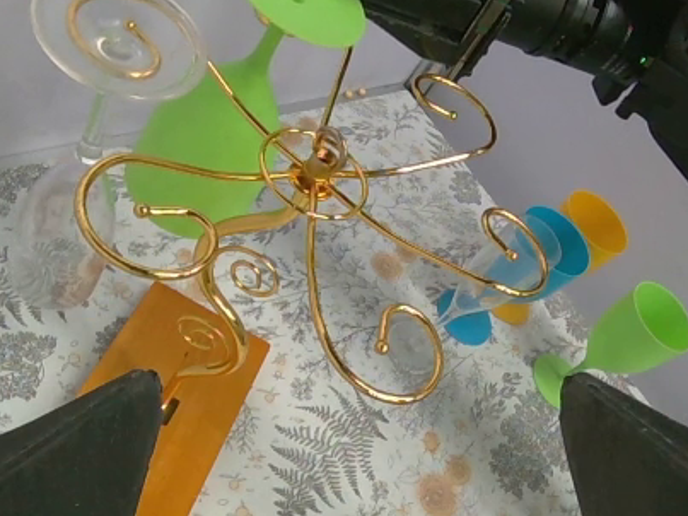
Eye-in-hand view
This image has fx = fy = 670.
1. Depth check: which is nearer the camera, the surface at (x=410, y=469) or the surface at (x=103, y=453)?
the surface at (x=103, y=453)
2. So how far is the surface at (x=354, y=89) from the surface at (x=410, y=469)? A rough figure will do.
about 0.54 metres
3. is the surface at (x=263, y=108) further away than 1 metre from cam
no
